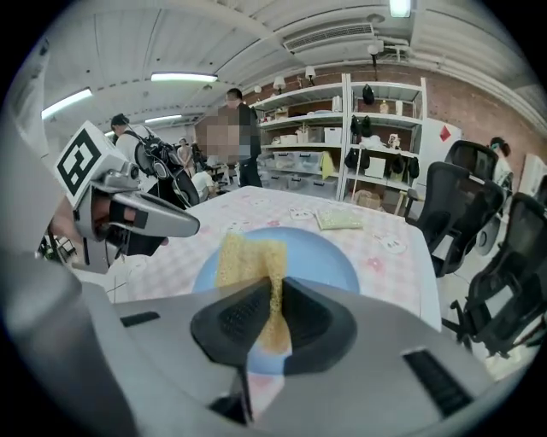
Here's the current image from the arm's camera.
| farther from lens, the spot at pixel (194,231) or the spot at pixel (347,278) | The spot at pixel (347,278). |
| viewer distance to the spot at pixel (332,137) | 61 in. |
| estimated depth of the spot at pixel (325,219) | 13 in. |
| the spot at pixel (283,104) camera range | 81 in. |
